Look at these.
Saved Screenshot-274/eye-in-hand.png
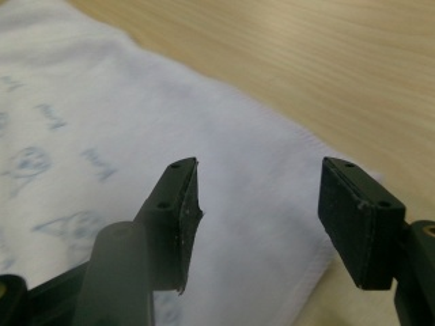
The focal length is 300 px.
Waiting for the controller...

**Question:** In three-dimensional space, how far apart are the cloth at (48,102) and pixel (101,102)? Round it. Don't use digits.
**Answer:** four centimetres

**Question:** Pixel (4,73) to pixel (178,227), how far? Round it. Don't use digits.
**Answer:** twenty-four centimetres

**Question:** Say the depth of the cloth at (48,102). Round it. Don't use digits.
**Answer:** twenty centimetres

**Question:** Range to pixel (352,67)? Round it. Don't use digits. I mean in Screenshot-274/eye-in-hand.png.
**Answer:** seventeen centimetres

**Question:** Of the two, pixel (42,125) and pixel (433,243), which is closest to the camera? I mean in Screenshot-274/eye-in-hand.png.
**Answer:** pixel (433,243)

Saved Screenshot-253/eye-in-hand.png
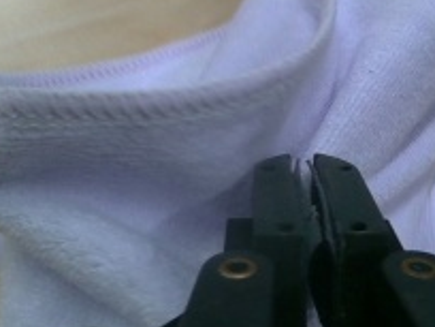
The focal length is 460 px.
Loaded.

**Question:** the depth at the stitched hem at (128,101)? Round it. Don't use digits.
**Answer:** nine centimetres

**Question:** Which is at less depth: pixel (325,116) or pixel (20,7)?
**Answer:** pixel (325,116)

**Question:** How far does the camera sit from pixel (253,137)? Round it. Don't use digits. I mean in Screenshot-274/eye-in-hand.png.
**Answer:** sixteen centimetres

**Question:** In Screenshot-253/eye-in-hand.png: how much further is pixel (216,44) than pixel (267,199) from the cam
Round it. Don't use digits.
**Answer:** ten centimetres

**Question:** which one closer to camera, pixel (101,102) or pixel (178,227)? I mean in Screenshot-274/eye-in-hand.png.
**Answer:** pixel (178,227)

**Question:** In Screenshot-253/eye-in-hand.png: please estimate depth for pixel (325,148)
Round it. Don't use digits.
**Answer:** fourteen centimetres

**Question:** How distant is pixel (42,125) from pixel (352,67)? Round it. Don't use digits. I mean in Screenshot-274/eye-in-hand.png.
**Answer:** twenty centimetres

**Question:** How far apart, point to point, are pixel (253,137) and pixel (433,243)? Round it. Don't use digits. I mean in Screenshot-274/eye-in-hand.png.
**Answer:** eleven centimetres

